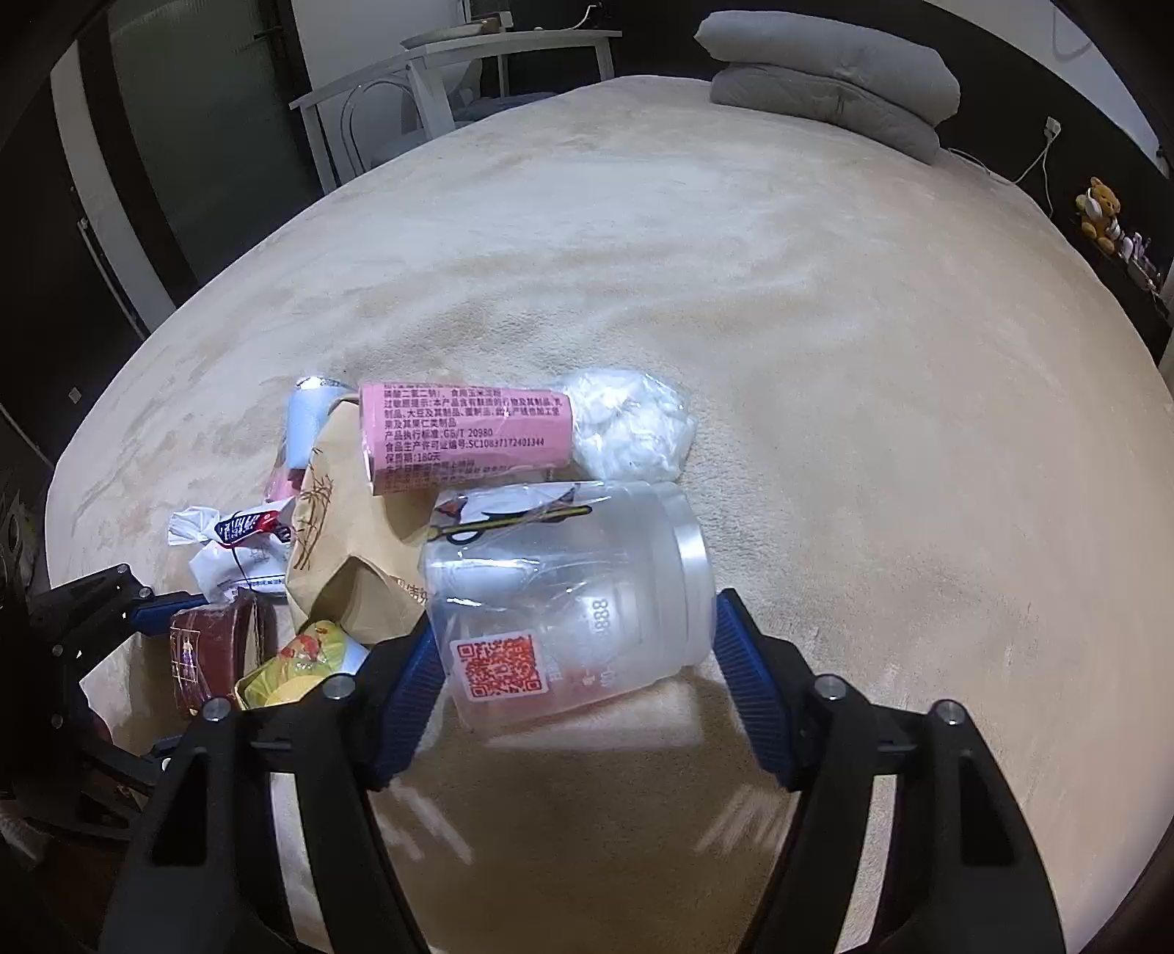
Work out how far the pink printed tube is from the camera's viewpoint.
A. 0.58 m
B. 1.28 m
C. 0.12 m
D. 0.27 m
C
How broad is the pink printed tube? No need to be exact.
0.03 m
